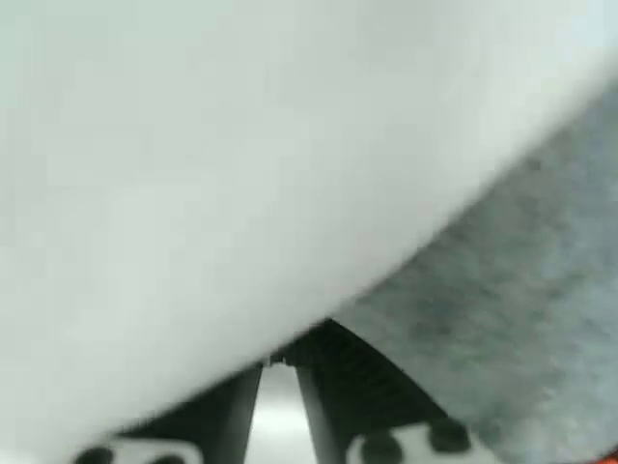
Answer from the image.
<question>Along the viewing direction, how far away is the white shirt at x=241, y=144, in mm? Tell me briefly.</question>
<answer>Around 97mm.</answer>
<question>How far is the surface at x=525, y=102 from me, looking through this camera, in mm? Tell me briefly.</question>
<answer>Roughly 101mm from the viewpoint.</answer>
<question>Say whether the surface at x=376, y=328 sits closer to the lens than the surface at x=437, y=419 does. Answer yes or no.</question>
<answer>No.</answer>
